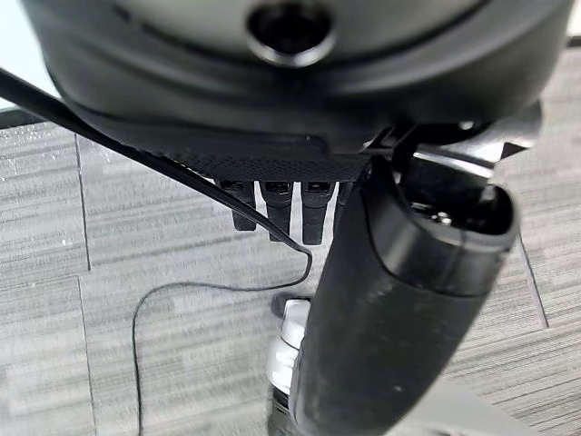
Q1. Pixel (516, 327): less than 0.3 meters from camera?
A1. no

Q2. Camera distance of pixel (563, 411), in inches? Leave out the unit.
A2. 23.3

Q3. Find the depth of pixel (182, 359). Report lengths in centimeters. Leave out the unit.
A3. 54.4

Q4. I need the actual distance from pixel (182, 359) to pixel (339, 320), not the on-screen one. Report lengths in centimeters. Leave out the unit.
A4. 59.1

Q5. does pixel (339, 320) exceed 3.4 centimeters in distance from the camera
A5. yes

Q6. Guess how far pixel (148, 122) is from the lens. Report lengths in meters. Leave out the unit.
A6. 0.048

